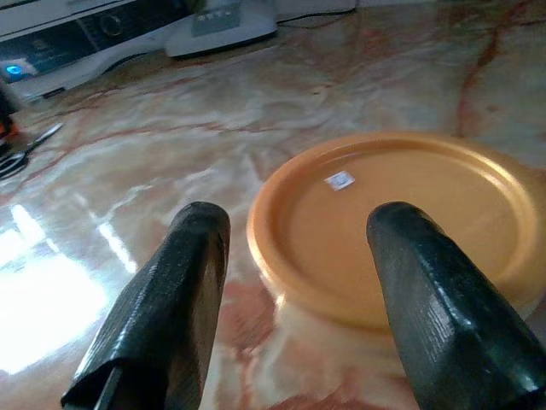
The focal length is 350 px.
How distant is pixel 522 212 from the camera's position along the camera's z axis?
5.40 inches

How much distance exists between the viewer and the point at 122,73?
0.700 metres

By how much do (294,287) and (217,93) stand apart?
0.410 m

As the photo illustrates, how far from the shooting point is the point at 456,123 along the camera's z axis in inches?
11.34

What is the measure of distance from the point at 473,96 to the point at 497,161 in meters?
0.201

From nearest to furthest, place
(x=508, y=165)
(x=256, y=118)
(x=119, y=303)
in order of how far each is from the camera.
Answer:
(x=119, y=303), (x=508, y=165), (x=256, y=118)

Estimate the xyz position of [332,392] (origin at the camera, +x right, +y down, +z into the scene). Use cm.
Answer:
(2.6, 8.2, 14.9)

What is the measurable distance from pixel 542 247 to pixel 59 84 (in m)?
0.754

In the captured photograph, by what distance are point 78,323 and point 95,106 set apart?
1.506ft

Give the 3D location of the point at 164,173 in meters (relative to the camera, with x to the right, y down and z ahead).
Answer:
(-0.107, -0.029, 0.336)

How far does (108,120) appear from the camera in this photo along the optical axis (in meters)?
0.495

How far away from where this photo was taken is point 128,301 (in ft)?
0.202

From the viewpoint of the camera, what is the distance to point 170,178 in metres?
0.326

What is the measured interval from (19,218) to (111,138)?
0.152 metres

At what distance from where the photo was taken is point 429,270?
0.220 feet

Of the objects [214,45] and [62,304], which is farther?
[214,45]

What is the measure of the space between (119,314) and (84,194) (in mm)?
323

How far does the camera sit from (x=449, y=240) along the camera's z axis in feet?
0.244

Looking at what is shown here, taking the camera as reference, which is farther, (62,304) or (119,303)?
(62,304)

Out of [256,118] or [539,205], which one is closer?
[539,205]

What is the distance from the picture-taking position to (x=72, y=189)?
356mm

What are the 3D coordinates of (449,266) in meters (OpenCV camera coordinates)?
(0.034, 0.012, 0.066)

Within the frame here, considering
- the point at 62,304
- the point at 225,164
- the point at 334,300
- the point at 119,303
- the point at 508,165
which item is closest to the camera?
the point at 119,303
